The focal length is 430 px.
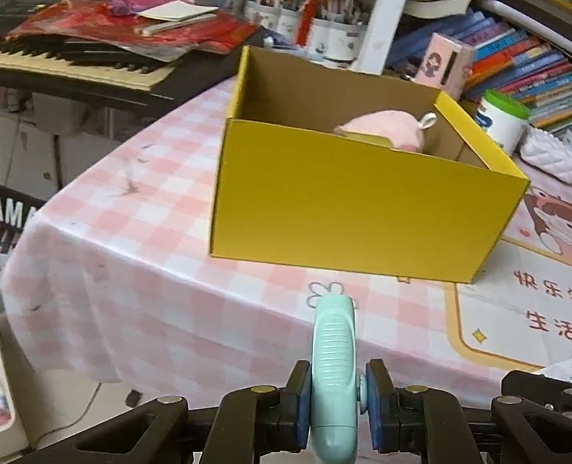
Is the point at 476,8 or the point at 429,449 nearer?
the point at 429,449

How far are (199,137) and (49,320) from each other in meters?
0.27

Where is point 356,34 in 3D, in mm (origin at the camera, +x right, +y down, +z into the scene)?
(145, -450, 885)

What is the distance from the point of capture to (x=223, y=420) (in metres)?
0.08

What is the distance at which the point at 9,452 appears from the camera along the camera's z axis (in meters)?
0.72

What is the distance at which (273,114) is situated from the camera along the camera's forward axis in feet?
1.58

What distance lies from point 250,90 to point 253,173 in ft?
0.69

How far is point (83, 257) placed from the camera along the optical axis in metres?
0.33

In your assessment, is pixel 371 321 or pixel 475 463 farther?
pixel 371 321

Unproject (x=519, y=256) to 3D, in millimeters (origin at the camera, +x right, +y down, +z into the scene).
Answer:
(264, 25, 435)

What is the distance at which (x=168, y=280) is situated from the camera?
12.53 inches

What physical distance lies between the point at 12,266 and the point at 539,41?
0.94 meters

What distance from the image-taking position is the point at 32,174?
3.898 feet

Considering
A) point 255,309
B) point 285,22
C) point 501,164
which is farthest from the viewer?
point 285,22

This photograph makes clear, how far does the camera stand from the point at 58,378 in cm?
97.5

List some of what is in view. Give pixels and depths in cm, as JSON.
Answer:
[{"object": "mint-green stapler", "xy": [336, 388], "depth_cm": 12.5}]

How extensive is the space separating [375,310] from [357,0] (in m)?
0.85

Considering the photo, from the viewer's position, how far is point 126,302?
1.133 ft
